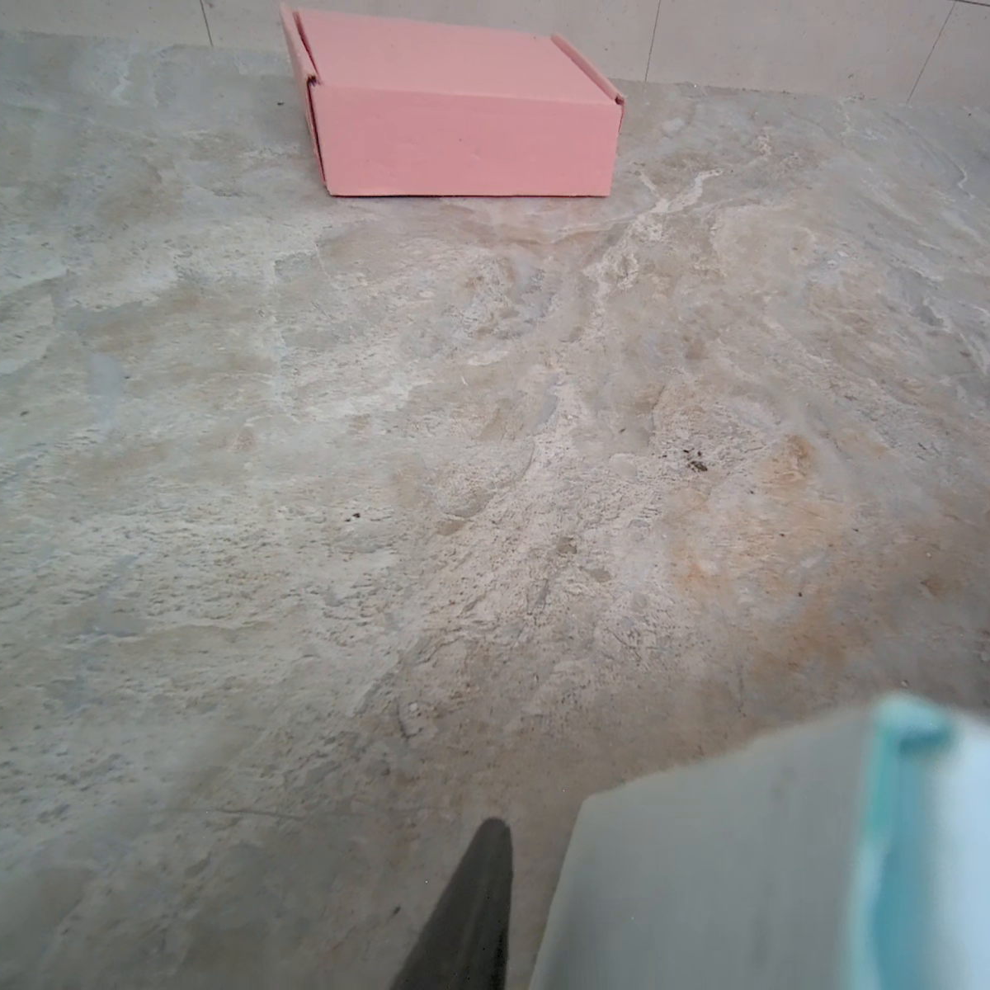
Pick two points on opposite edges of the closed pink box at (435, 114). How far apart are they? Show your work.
Real size ≈ 14.9 cm
Edges: (307, 100), (618, 135)
Size in the image = sqrt((618 - 307)^2 + (135 - 100)^2) = 313 px
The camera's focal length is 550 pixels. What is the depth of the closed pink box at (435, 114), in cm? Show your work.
Distance = focal length * real size / size in the image = 550 * 14.9 / 313 = 26.2 cm
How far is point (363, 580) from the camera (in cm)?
15.0
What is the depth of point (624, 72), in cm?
47.7
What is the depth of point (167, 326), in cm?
19.6
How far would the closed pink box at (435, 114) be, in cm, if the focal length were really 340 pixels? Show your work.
Distance = focal length * real size / size in the image = 340 * 14.9 / 313 = 16.2 cm
